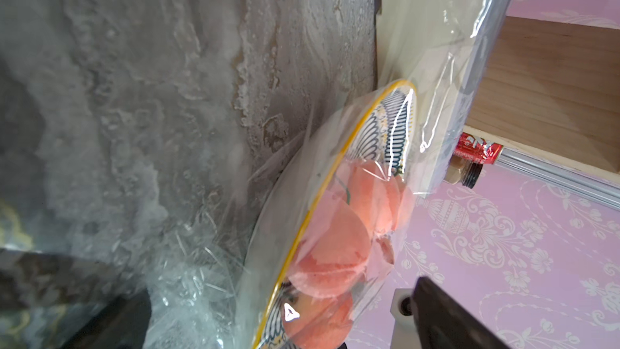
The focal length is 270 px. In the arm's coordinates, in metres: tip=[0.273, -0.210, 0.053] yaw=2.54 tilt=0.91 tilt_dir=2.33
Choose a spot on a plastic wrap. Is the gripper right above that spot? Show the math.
Plastic wrap: pixel (193, 277)
Where the gripper would land: (210, 229)
Error right in the image: about -0.013 m
Error up in the image: about -0.016 m
Image right, in the arm's axes = (cos(yaw), sin(yaw)) = (cos(2.54), sin(2.54)) = (-0.824, 0.566)
Image up, in the arm's axes = (-sin(yaw), cos(yaw)) = (-0.566, -0.824)
Move = error right * image right + error up * image up = -0.013 * (-0.824, 0.566) + (-0.016) * (-0.566, -0.824) = (0.020, 0.006) m
Goal = tip + move = (0.273, -0.210) + (0.020, 0.006) = (0.293, -0.204) m
Distance to move = sqrt(0.020^2 + 0.006^2) = 0.021 m
Lined up (within 0.02 m)? 0.021 >= 0.02, so no
